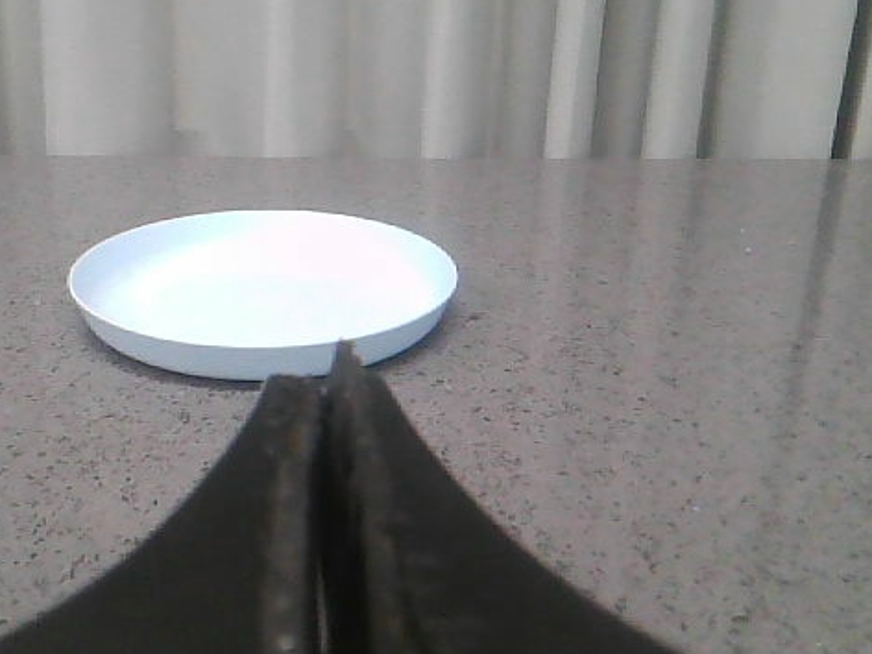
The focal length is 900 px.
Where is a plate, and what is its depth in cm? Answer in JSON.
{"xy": [242, 296], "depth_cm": 45.9}
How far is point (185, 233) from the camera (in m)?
0.51
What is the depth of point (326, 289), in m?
0.47
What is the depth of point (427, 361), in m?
0.39
